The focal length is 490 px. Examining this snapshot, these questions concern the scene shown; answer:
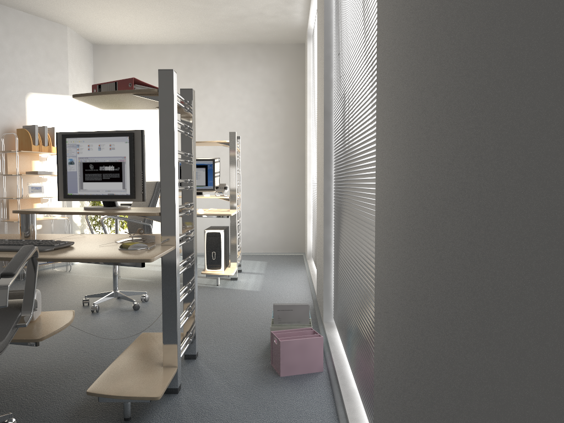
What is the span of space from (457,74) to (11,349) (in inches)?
126

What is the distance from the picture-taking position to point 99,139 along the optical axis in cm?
259

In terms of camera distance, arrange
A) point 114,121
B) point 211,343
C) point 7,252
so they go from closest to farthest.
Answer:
1. point 7,252
2. point 211,343
3. point 114,121

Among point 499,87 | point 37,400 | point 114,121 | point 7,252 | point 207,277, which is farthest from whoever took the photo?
point 114,121

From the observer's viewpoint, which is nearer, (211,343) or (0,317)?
(0,317)

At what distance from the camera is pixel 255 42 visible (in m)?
6.82

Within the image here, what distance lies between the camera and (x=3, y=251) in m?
2.13

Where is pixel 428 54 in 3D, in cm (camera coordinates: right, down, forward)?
(26, -28, 86)

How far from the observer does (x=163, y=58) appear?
22.6 ft

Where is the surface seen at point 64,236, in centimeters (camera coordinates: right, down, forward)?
(-124, 14, 277)

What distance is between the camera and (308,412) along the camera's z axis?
2194 mm

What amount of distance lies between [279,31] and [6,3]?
3123 mm

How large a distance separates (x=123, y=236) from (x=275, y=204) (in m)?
4.35

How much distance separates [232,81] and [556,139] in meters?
6.76

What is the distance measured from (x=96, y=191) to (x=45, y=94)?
395 centimetres

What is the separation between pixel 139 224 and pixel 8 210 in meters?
2.34

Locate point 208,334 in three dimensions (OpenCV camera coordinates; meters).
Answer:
(-0.50, 0.84, 3.34)

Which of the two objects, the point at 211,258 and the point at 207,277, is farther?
the point at 207,277

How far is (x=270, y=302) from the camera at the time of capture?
4.23 meters

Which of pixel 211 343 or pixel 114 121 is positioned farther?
pixel 114 121

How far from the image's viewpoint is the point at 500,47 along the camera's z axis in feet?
1.87

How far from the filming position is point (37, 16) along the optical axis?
5.74m

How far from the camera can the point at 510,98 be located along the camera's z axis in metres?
0.55
